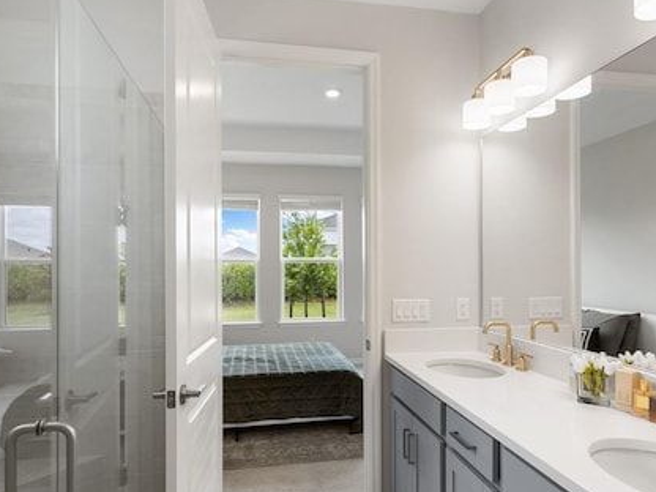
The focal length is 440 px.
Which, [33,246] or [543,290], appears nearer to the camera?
[33,246]

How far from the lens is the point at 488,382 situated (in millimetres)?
1736

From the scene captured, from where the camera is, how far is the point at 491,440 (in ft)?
4.11

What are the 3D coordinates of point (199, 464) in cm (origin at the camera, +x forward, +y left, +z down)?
(158, 47, 80)

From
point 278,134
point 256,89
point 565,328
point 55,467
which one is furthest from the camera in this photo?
point 278,134

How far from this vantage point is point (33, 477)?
1.37m

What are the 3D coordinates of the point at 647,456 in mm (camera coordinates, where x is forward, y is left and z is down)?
(1126, -843, 557)

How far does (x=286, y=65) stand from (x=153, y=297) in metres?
1.33

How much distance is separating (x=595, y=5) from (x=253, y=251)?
4.61 m

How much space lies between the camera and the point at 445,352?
231 cm

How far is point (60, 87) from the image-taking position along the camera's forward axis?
5.19 ft

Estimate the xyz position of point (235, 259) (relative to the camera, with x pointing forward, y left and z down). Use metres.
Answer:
(5.70, 1.19, 0.19)

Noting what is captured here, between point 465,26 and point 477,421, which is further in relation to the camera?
point 465,26

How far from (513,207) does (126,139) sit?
6.02 ft

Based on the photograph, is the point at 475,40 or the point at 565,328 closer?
the point at 565,328

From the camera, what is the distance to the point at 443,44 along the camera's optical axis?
8.05 feet

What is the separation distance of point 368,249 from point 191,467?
131 centimetres

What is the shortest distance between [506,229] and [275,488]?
78.6 inches

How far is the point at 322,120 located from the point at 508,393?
12.0 feet

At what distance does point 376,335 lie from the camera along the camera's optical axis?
228 cm

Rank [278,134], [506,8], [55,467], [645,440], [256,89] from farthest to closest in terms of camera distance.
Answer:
[278,134], [256,89], [506,8], [55,467], [645,440]

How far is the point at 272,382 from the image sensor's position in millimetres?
3369

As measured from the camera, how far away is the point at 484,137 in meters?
2.39
